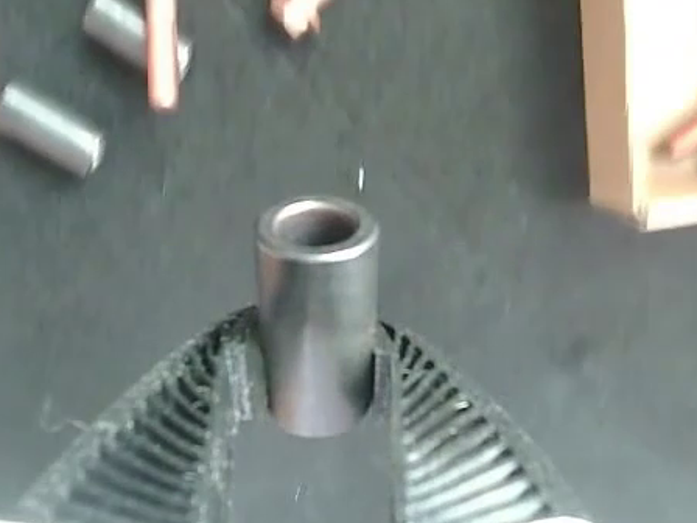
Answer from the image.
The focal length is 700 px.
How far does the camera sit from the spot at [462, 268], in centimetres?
28.8 cm
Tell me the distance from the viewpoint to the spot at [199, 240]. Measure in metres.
0.270 m
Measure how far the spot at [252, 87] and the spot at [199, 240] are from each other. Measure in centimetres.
6.2 cm
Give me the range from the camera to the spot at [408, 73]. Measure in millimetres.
270 mm
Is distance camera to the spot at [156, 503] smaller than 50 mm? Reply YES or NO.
NO
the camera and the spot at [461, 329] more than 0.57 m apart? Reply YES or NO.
NO
